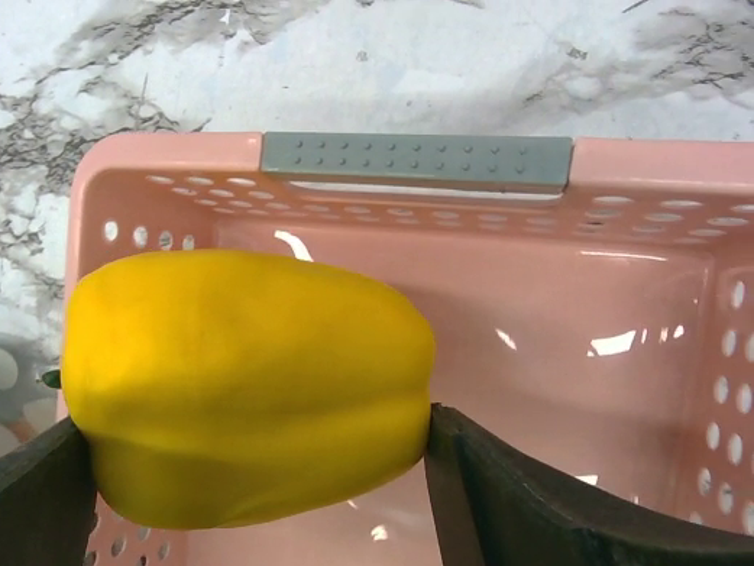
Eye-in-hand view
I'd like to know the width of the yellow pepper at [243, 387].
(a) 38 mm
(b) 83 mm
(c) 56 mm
(b)
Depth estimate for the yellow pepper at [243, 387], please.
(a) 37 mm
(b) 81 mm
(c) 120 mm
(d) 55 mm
(c)
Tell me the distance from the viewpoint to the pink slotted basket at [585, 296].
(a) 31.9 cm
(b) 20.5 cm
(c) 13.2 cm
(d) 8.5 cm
(b)
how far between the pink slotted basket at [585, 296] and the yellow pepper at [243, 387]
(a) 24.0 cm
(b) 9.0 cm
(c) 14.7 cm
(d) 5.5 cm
(c)
